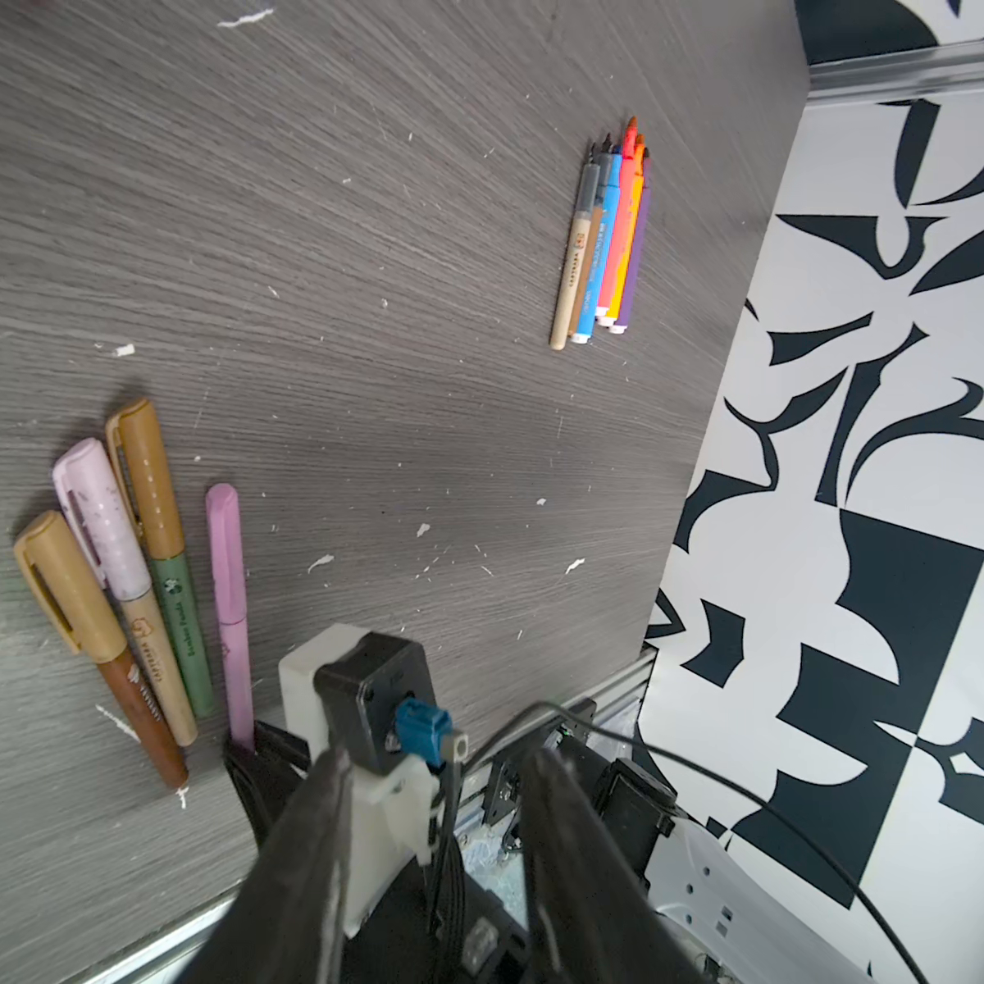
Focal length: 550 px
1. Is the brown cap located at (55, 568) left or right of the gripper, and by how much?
4.9 in left.
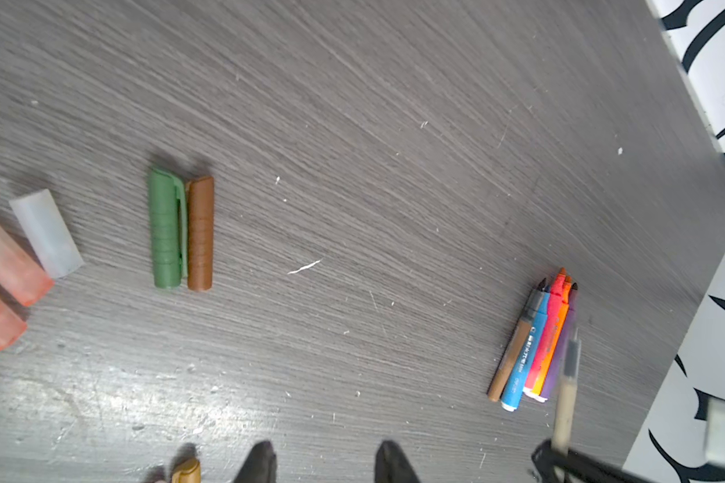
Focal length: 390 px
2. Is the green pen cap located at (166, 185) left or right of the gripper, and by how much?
2.9 in left.
